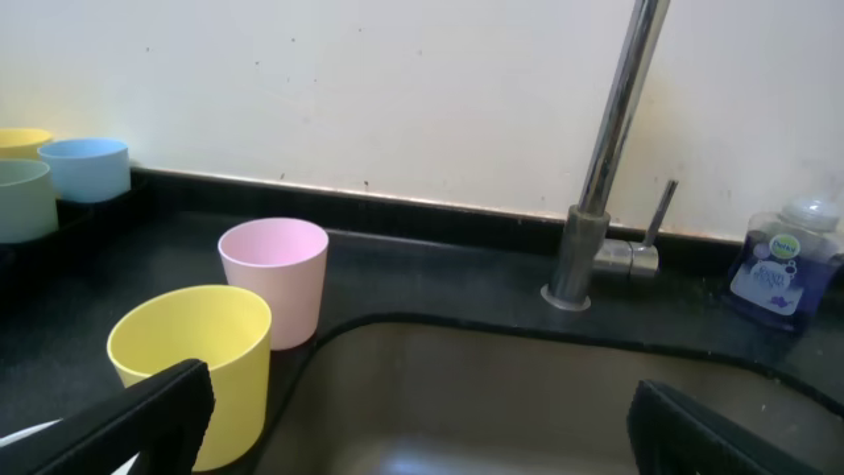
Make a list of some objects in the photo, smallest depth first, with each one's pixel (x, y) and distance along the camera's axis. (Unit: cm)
yellow cup: [227, 327], 27.3 cm
pink cup: [281, 260], 36.9 cm
metal faucet: [584, 250], 41.4 cm
metal sink: [404, 399], 41.9 cm
black tray: [83, 230], 42.9 cm
blue cup: [83, 170], 44.1 cm
purple soap bottle: [785, 265], 44.9 cm

